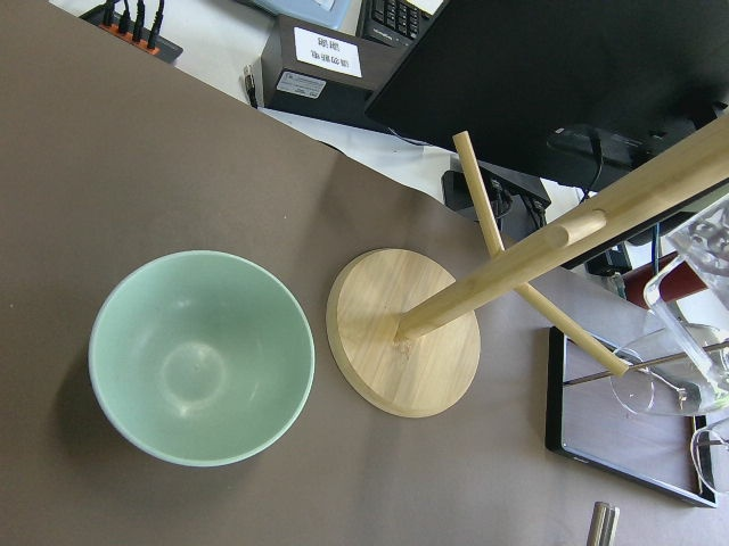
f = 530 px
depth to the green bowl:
0.363 meters
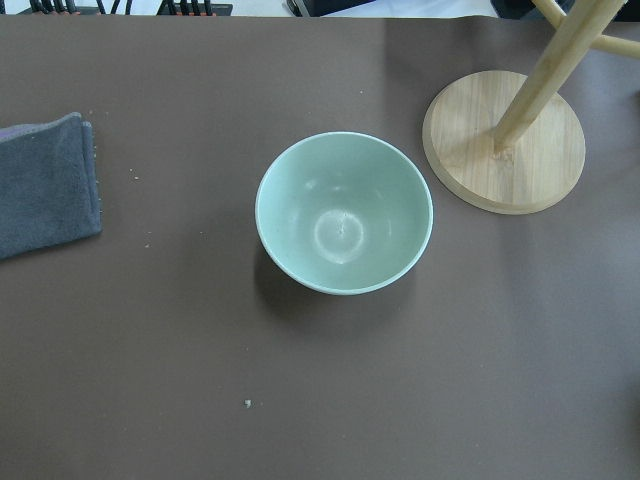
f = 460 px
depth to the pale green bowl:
0.396 meters
